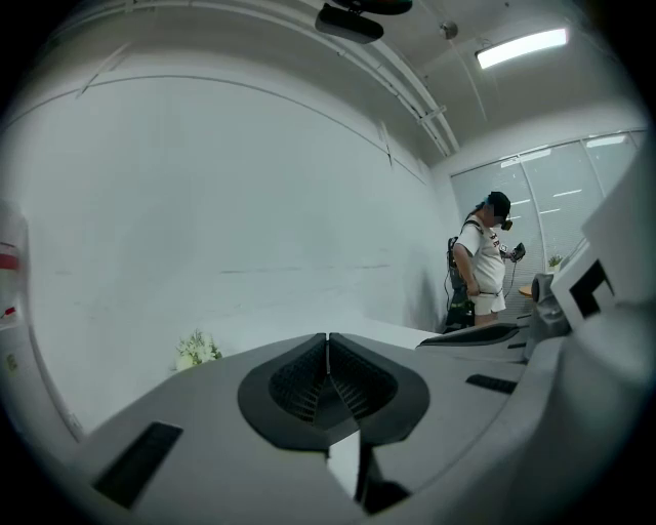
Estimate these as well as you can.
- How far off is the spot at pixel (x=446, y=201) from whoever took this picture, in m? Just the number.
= 2.083
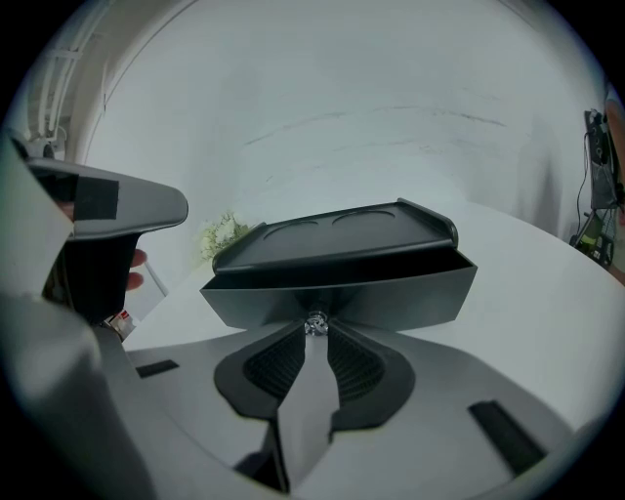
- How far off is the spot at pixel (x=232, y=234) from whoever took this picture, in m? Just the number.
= 0.372
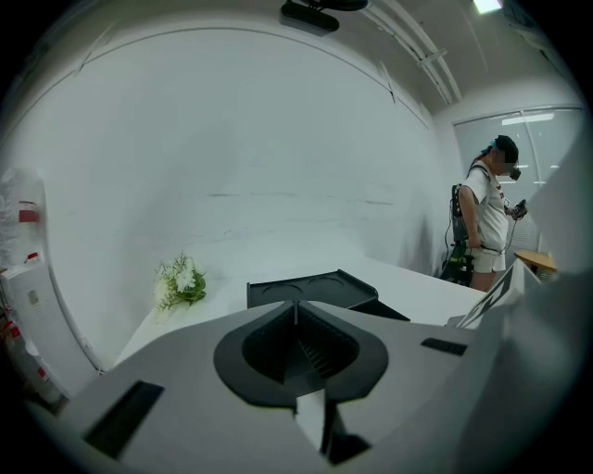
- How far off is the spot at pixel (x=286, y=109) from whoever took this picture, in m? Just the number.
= 0.484
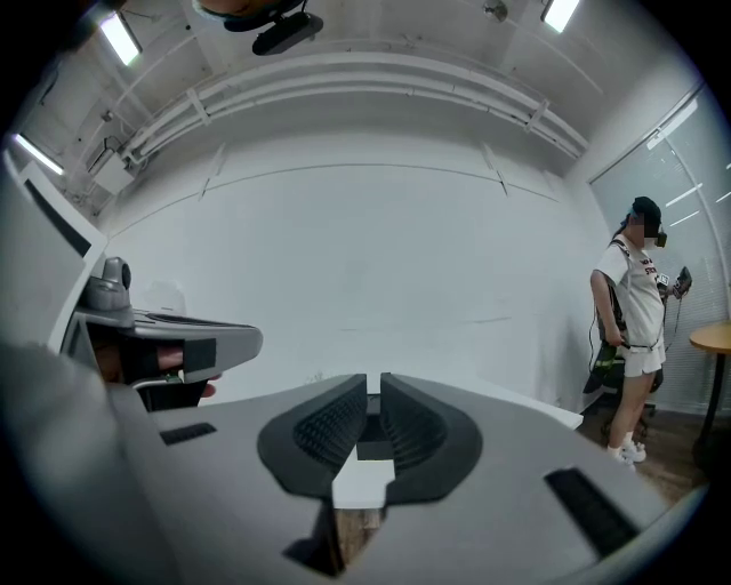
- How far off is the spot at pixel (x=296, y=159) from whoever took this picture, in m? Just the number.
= 1.042
